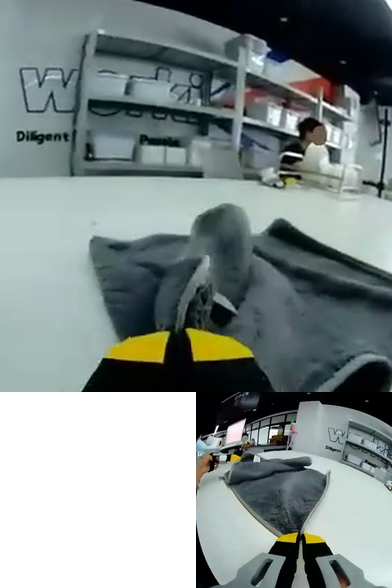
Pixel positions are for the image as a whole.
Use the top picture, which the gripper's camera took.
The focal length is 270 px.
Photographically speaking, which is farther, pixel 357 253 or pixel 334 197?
pixel 334 197

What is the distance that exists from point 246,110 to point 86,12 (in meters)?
2.26

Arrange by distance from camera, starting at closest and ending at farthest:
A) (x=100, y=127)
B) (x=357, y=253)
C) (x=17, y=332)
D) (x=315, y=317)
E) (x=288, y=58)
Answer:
1. (x=17, y=332)
2. (x=315, y=317)
3. (x=357, y=253)
4. (x=100, y=127)
5. (x=288, y=58)

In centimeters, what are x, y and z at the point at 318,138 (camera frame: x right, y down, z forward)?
(108.5, -51.6, 214.7)

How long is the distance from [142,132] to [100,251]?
2.65 m

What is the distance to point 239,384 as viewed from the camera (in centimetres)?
6.8

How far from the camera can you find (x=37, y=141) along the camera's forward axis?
219.9 cm

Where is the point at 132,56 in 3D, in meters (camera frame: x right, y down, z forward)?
(-0.640, -1.497, 2.490)

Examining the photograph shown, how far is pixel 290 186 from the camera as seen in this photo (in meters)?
1.37

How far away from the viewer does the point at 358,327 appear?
19.3 cm

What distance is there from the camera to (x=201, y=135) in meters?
3.21

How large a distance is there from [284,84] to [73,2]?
2.66 m

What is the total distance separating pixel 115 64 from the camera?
97.77 inches

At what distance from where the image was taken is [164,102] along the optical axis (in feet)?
7.66

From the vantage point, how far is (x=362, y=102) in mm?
5152

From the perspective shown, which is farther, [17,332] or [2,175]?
[2,175]

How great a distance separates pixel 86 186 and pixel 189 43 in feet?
9.30
